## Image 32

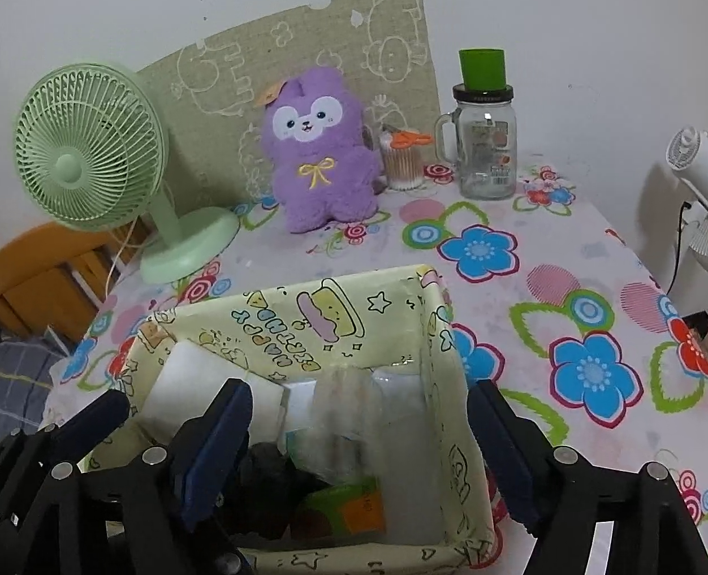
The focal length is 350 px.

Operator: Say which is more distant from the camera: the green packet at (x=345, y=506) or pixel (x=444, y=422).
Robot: green packet at (x=345, y=506)
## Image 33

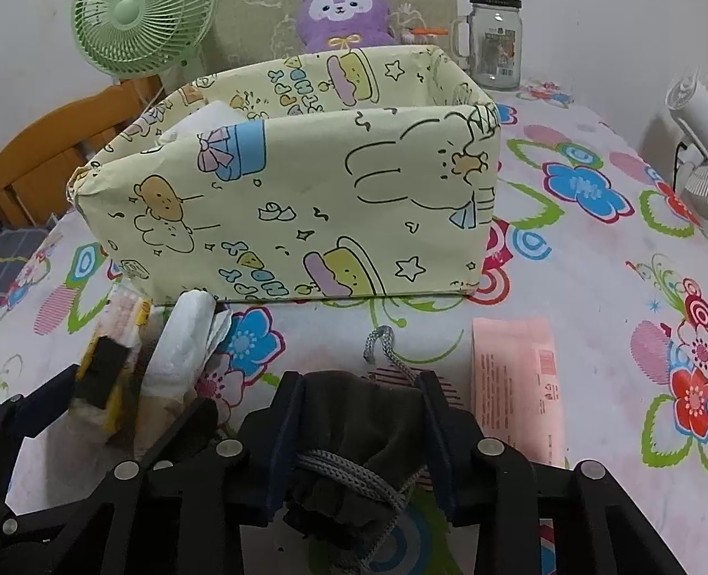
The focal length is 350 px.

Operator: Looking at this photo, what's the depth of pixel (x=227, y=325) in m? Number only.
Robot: 0.171
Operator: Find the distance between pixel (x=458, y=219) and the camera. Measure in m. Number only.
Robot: 0.134
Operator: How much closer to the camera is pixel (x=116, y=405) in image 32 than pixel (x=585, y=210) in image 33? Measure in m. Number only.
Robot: 0.075
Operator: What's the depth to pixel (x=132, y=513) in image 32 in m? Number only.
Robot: 0.051
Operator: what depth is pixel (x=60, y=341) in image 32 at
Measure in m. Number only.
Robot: 0.719
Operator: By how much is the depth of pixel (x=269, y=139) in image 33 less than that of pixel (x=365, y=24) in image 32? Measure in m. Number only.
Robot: 0.269
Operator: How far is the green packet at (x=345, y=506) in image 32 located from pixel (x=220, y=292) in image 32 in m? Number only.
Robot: 0.293
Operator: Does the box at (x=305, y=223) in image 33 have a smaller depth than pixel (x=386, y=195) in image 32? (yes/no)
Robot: yes
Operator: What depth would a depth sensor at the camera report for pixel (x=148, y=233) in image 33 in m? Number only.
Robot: 0.143
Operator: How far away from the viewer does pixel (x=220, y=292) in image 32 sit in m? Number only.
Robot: 0.385
